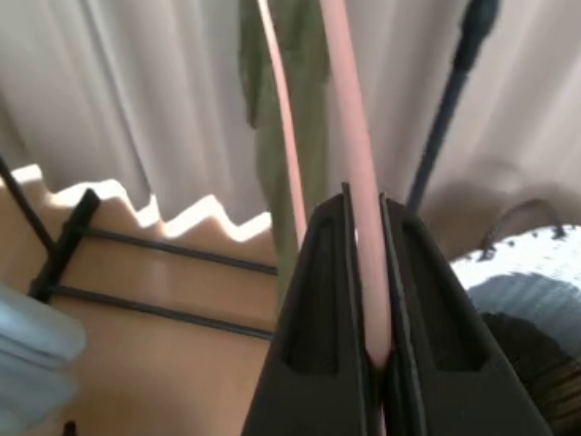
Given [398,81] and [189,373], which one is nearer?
[398,81]

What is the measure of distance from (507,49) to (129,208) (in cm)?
97.3

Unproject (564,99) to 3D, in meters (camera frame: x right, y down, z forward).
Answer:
(0.428, -0.185, 0.783)

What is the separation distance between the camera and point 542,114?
2.683 ft

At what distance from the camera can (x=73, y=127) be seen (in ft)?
3.858

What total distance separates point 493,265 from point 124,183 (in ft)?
2.838

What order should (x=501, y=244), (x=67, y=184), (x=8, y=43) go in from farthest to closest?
1. (x=67, y=184)
2. (x=8, y=43)
3. (x=501, y=244)

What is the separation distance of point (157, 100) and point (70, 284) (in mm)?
506

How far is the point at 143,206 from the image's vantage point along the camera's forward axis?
1337mm

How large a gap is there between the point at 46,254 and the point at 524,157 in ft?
3.506

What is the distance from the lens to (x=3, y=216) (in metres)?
1.292

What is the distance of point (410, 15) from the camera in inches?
29.75

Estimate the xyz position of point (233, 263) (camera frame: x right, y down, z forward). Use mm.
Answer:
(-133, 113, 1269)

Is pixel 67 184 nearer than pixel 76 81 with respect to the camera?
No

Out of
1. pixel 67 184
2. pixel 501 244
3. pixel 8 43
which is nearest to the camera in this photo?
pixel 501 244

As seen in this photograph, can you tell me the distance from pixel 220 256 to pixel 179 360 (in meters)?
0.268

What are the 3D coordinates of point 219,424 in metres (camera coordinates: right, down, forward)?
(-0.144, 0.428, 1.074)

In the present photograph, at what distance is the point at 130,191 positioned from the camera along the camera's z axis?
128.6 centimetres

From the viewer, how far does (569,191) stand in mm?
950

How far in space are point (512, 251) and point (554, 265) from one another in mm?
146

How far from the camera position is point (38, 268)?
1229mm

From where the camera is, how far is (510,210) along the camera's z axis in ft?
3.342

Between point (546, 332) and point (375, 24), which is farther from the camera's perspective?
point (546, 332)
